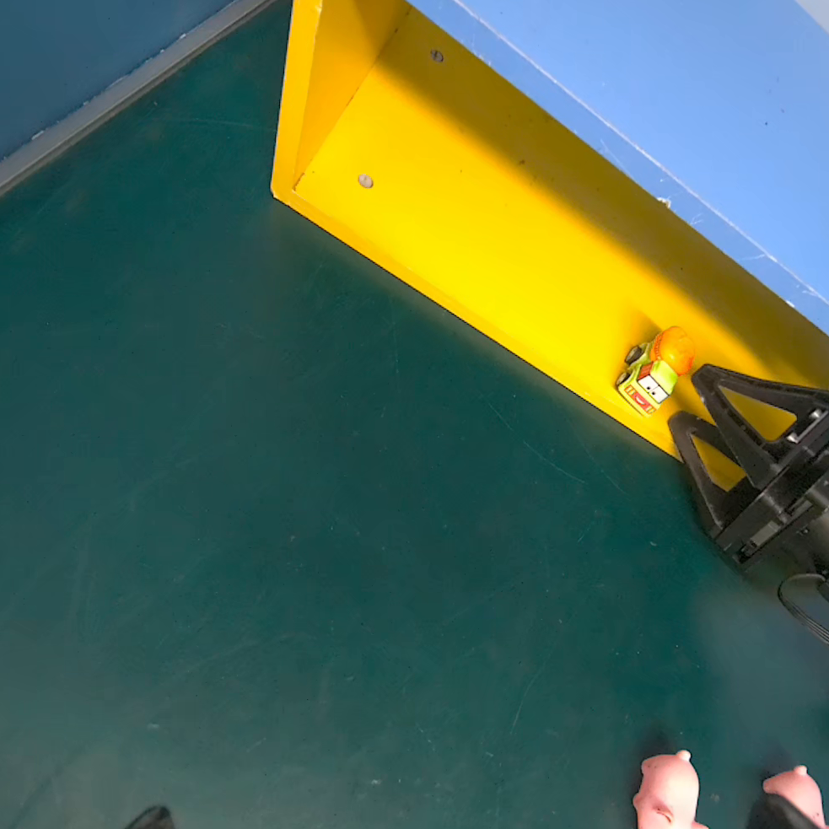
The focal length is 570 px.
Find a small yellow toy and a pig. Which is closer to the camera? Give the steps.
Small yellow toy: at (663, 360), depth: about 35.4 cm
Pig: at (668, 793), depth: about 30.4 cm
Depths: 30.4 < 35.4
Closer: pig
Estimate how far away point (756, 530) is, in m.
0.307
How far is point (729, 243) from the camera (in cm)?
25.7
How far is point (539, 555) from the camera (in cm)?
33.3
